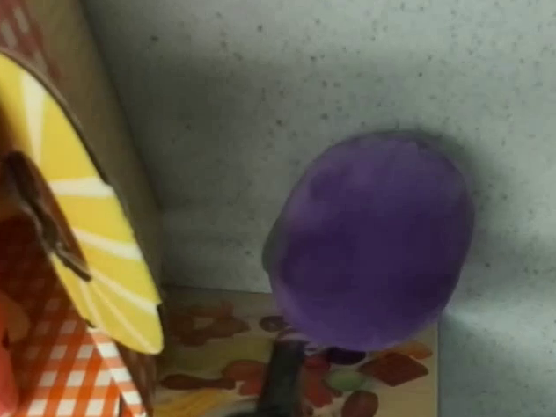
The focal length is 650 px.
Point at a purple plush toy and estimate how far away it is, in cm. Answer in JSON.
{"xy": [370, 231], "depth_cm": 20.6}
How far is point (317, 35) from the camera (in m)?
0.220
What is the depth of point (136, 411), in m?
0.204
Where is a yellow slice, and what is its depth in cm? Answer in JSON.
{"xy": [117, 300], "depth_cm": 15.2}
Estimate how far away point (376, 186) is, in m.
0.204
